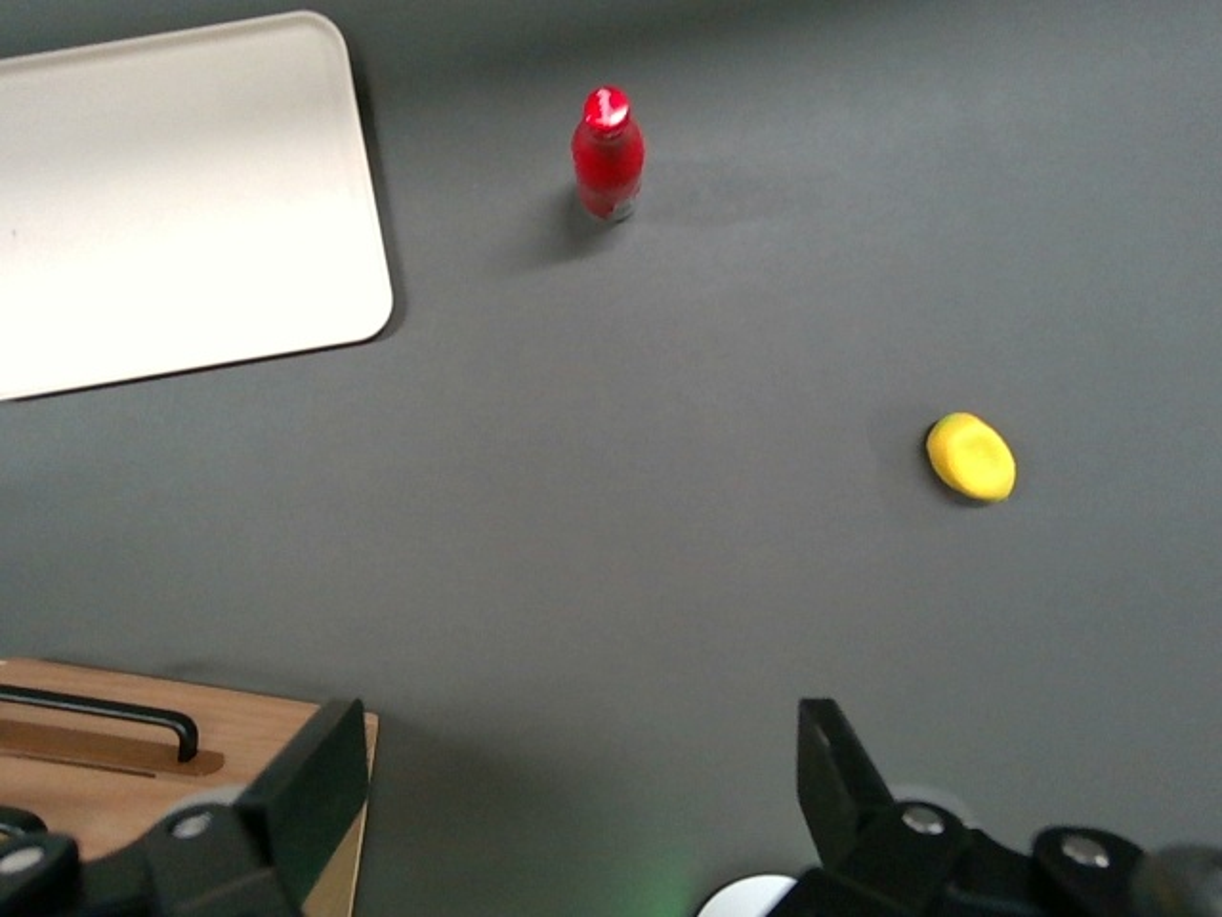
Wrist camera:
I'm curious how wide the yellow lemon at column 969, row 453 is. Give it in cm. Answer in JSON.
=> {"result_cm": 5.7}
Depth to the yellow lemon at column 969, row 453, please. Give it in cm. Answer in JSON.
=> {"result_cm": 61.1}
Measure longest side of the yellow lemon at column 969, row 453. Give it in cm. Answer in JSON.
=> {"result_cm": 8.3}
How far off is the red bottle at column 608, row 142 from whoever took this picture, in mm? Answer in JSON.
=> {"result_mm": 458}
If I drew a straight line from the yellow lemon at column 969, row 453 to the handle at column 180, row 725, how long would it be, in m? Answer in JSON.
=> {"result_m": 0.647}
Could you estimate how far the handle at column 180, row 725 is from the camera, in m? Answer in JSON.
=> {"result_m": 0.529}
